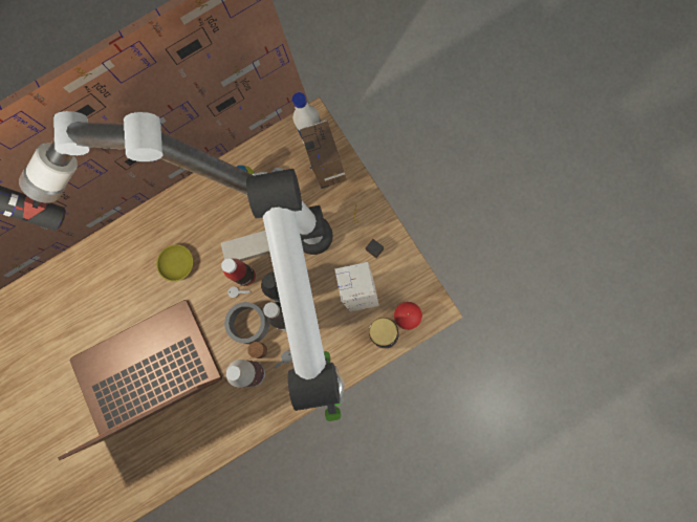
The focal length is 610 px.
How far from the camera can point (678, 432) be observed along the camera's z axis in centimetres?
210.4

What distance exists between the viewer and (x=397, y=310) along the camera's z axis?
140.1cm

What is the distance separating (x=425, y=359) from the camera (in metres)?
2.235

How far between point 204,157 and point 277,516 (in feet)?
5.013

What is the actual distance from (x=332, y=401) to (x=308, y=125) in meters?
0.666

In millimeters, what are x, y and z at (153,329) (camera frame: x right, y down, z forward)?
(-472, 167, 1487)

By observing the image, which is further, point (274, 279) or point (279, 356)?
point (279, 356)

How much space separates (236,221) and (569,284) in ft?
4.321

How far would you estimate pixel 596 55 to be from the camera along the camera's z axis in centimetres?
239.4

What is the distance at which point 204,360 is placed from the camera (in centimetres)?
146.1

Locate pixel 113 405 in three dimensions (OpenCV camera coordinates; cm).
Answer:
(-55.8, 34.3, 146.0)

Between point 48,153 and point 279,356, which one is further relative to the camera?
point 279,356

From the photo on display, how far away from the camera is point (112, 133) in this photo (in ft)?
3.349

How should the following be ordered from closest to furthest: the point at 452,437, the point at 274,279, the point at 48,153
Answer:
1. the point at 48,153
2. the point at 274,279
3. the point at 452,437

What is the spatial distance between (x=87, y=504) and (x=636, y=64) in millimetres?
2387

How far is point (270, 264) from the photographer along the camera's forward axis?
1.502 metres

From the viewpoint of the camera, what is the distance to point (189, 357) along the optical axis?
1.465 m
